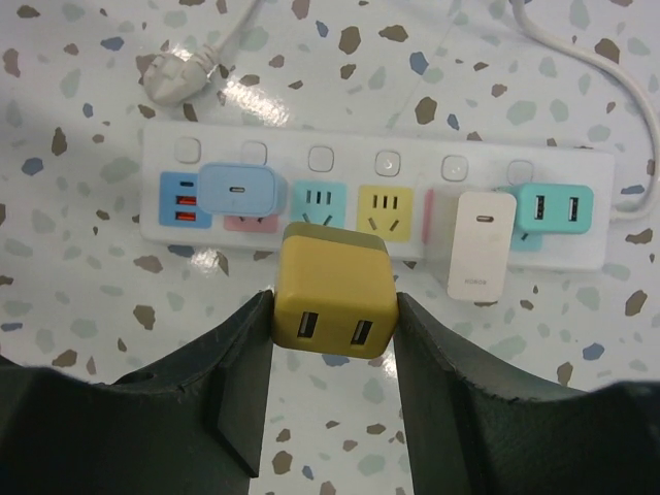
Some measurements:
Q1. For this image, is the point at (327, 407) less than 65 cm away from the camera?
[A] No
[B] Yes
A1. [B] Yes

